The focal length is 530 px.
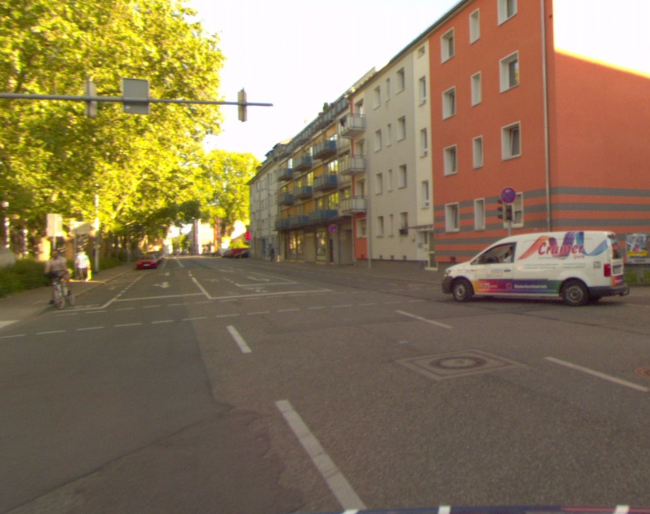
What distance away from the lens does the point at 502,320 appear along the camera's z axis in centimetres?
1080

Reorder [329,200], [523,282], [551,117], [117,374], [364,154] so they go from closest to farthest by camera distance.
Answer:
[117,374] < [523,282] < [551,117] < [364,154] < [329,200]

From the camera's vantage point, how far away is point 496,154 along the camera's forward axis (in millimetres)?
20511

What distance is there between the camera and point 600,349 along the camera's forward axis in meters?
7.20

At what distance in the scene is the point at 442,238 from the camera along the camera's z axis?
25600mm

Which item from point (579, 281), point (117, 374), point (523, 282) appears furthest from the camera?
point (523, 282)

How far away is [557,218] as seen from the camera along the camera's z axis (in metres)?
17.0

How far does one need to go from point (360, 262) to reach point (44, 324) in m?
25.3

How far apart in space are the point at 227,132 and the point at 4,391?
58.8 feet

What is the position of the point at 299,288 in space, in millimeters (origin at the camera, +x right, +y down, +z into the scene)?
(-785, 1243, 22120)

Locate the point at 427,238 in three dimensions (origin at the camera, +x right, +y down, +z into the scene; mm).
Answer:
(5802, -1009, 28467)

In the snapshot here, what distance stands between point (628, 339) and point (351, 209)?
28.8 meters

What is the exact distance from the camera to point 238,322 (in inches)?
497

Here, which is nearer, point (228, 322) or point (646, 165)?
point (228, 322)

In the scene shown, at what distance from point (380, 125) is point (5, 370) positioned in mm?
27534

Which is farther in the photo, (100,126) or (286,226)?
(286,226)

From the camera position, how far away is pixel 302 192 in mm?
51560

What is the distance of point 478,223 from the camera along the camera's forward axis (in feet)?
82.3

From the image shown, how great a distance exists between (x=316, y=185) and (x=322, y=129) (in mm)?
5478

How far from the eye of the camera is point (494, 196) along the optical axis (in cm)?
2080

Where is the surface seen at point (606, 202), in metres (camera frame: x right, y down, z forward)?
(10.28, -1.99, 17.42)

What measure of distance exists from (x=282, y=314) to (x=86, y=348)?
167 inches

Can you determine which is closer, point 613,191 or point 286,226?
point 613,191
